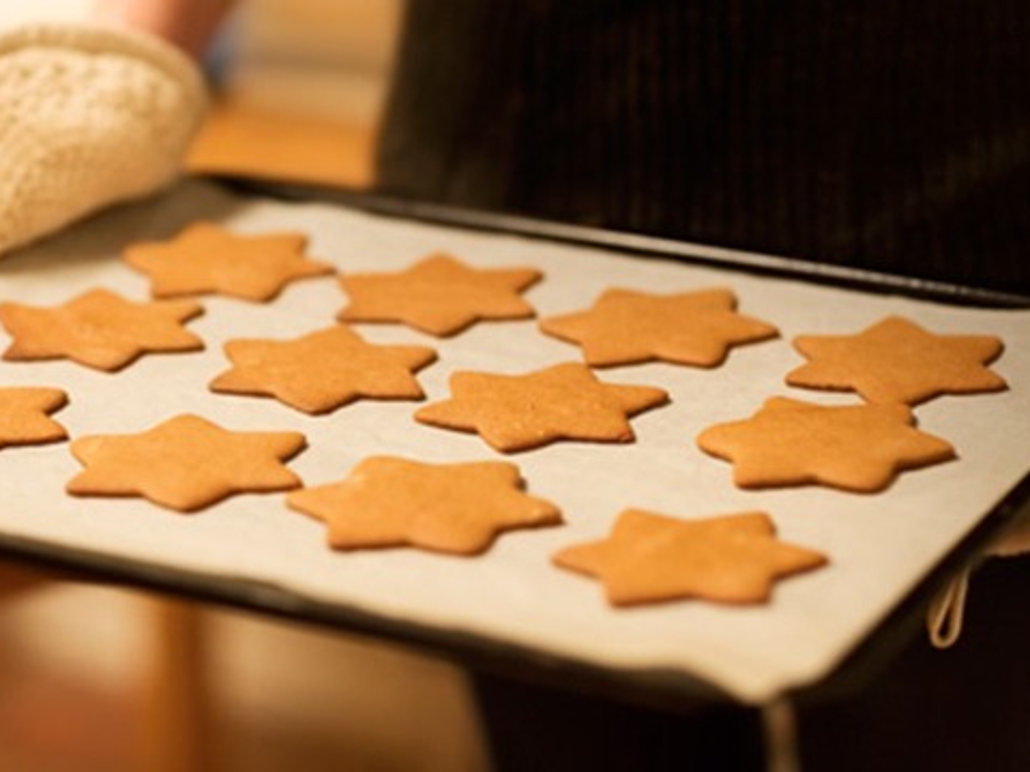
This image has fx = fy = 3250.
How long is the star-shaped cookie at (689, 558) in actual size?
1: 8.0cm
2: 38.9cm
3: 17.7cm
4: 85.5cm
1
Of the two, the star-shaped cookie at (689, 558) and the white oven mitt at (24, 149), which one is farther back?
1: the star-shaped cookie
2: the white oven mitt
2
